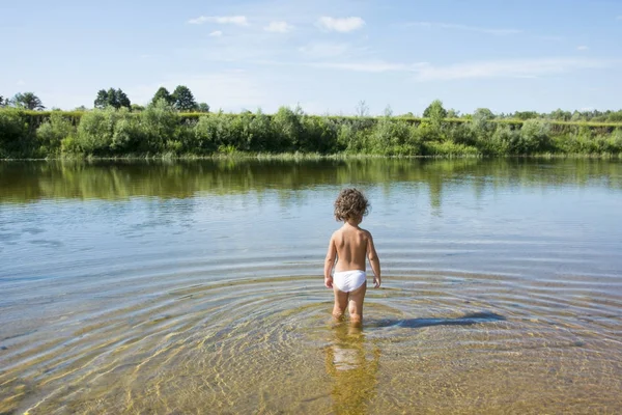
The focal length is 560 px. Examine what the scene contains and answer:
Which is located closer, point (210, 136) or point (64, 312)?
point (64, 312)

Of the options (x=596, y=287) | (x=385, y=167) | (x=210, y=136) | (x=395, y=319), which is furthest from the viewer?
(x=210, y=136)

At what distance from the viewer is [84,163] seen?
58938 mm

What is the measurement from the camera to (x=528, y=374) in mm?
5832

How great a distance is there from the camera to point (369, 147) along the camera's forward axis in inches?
3076

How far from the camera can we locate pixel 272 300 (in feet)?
28.2

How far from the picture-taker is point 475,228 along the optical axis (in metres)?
15.1

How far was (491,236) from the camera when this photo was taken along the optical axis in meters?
14.1

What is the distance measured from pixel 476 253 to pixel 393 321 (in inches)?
201

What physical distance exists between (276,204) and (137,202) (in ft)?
18.4

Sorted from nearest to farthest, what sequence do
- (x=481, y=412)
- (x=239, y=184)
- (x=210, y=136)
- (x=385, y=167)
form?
(x=481, y=412) < (x=239, y=184) < (x=385, y=167) < (x=210, y=136)

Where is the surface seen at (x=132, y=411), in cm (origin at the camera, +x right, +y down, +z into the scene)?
(-167, 190, 519)

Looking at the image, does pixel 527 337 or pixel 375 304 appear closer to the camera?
pixel 527 337

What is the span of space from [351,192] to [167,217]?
468 inches

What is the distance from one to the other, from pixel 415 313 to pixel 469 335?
1.05 meters

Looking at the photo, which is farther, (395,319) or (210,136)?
(210,136)

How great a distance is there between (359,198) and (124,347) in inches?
134

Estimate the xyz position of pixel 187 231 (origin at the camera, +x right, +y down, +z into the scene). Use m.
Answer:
(-3.36, 0.66, 15.06)

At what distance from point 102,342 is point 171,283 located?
2.90 m

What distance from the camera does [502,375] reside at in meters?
5.82

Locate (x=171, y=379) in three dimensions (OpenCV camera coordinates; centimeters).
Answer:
(-147, 181, 585)

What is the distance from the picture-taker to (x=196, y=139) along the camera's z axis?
249 ft

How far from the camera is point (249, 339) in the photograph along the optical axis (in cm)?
691
